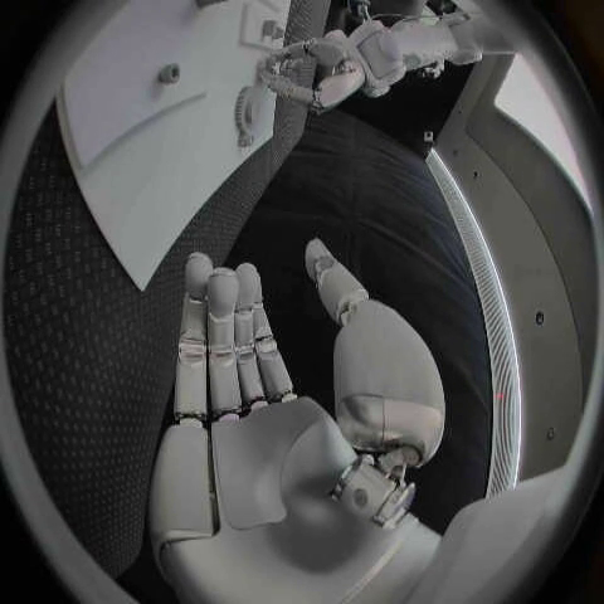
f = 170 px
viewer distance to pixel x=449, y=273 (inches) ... 42.8
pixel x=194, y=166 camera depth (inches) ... 5.9
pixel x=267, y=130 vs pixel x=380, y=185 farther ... pixel x=380, y=185
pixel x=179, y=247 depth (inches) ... 7.0
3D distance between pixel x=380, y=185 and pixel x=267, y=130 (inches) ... 58.3
